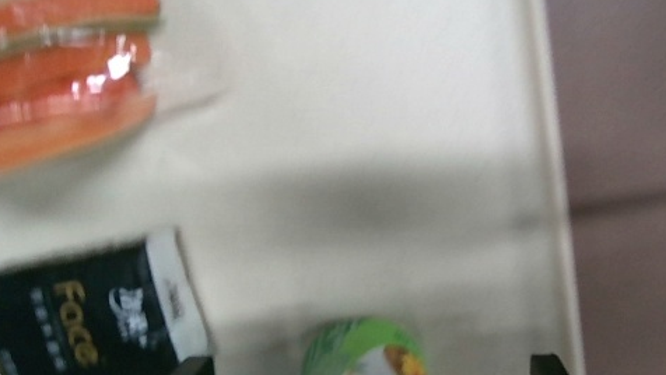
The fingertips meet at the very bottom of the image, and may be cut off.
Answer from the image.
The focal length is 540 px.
Q1. How far to the side of the end effector does the tray near x=370, y=168 lie?
A1. Should be 0.007 metres left.

Q2. How far to the side of the end effector does the small black packet near x=108, y=315 lie?
A2. Should be 0.103 metres left.

Q3. State the up/down offset of the tray near x=370, y=168 from the gripper's pointing line in the tool frame.
A3. You need 0.048 metres up.

Q4. How far ahead of the fingertips is the tray near x=370, y=168, measured along the gripper's pointing direction?
A4. 0.063 metres or so.

Q5. How far forward of the tool tip is the small black packet near x=108, y=315, along the tool axis?
A5. 0.042 metres forward.

